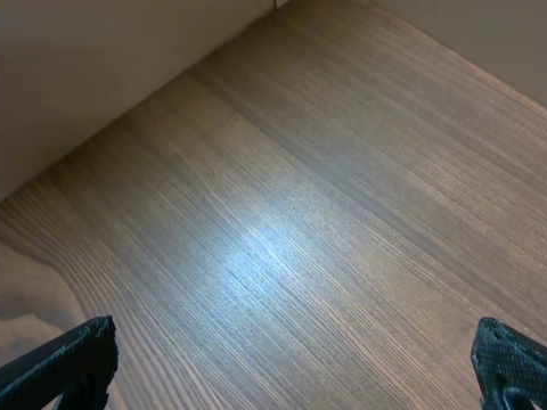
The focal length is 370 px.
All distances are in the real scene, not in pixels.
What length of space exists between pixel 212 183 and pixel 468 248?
0.30 meters

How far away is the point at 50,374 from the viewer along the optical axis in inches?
2.91

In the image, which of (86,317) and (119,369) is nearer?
(119,369)

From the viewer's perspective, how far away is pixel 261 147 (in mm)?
468

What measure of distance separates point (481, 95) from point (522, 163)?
10.9cm

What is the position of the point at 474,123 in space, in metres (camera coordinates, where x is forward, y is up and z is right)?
(0.451, 0.103, 0.255)

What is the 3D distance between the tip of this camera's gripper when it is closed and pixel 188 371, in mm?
314

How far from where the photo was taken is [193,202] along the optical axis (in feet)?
1.46

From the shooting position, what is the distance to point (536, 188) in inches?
16.00

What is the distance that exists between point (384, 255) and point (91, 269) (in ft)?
1.06

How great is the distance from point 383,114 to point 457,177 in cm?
12.3

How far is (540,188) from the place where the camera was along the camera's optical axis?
0.41 m

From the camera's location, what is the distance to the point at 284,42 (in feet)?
1.79

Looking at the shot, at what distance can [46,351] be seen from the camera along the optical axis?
7.5 centimetres

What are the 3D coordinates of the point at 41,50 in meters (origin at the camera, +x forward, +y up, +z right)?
(0.395, 0.159, -0.238)

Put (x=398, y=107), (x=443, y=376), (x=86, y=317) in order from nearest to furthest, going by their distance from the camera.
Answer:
(x=443, y=376) < (x=86, y=317) < (x=398, y=107)

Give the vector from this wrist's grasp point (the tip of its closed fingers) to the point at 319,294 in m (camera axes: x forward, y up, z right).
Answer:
(0.288, -0.059, 0.043)

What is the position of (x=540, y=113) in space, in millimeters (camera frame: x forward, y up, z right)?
(447, 117, 341)

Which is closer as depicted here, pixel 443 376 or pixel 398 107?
pixel 443 376

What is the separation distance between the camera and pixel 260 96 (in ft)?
1.65

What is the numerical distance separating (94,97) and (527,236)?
534mm

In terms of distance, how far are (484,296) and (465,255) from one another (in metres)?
0.04

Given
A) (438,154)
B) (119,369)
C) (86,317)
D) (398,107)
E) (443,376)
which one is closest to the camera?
(443,376)

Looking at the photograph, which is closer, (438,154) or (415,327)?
(415,327)

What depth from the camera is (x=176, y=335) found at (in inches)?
15.09

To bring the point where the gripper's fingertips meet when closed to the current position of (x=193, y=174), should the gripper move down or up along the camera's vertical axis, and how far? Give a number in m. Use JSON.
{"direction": "up", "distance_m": 0.071}

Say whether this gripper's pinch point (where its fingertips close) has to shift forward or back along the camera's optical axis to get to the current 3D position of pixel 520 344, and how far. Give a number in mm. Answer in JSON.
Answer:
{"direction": "back", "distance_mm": 21}
